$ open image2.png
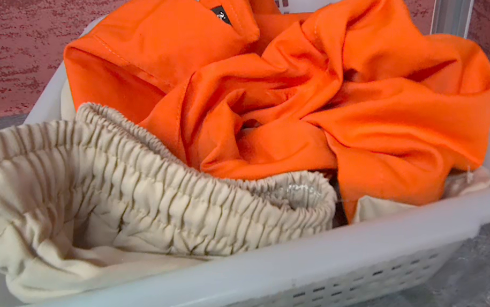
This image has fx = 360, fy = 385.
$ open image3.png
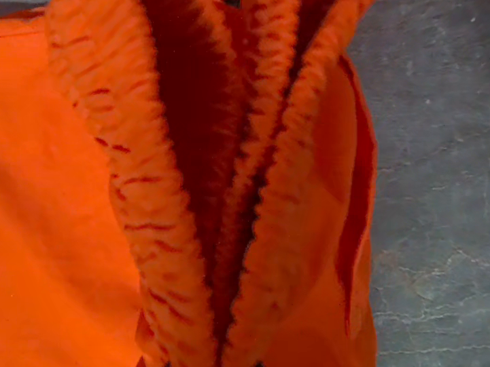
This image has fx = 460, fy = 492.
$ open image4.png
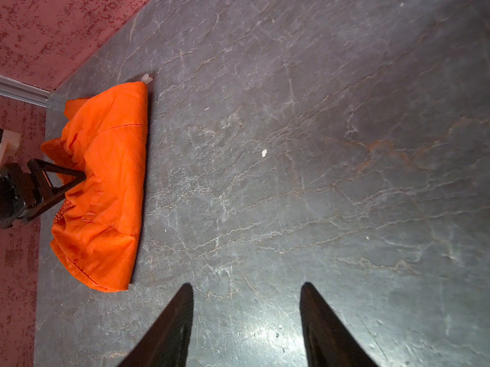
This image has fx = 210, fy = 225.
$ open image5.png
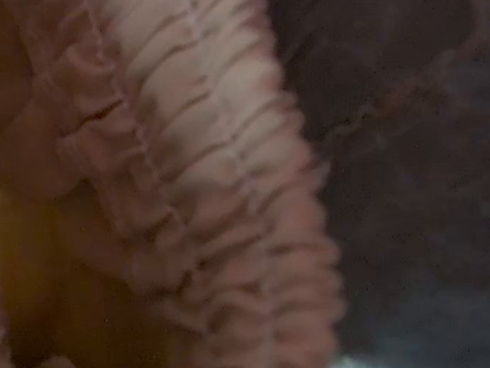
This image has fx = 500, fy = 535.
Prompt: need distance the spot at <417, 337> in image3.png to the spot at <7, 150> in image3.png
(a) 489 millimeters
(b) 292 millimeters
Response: (b)

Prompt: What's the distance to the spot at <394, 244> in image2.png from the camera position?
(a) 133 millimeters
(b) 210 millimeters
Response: (a)

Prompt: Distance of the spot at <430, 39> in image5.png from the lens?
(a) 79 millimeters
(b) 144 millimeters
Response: (a)

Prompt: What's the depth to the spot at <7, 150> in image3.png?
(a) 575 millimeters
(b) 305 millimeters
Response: (b)

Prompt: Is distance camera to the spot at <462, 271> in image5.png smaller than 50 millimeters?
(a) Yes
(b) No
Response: (b)

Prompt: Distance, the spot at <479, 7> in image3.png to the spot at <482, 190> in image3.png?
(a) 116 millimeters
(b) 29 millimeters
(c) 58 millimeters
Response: (a)

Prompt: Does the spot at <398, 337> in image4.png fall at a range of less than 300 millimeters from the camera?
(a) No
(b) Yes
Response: (b)

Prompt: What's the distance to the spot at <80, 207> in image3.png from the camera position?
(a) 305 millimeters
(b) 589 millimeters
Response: (a)

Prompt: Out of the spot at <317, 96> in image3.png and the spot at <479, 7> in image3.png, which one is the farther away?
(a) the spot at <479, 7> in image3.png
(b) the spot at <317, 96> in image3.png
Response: (a)

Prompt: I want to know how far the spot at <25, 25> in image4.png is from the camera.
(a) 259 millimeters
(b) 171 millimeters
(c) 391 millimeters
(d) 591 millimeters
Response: (c)

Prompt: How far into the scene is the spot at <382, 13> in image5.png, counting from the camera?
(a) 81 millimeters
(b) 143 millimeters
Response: (a)

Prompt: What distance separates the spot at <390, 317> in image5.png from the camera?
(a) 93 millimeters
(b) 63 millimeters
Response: (a)

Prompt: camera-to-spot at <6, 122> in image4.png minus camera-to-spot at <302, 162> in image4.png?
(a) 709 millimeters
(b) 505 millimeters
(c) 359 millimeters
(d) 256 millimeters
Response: (c)

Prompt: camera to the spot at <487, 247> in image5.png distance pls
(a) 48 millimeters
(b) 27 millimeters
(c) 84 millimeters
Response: (c)

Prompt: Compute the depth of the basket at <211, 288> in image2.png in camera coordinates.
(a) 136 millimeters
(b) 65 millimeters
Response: (a)

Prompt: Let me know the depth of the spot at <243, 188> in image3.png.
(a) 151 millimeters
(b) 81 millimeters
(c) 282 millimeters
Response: (b)

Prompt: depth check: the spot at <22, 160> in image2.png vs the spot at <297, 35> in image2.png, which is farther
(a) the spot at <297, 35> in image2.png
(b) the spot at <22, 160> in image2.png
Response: (a)

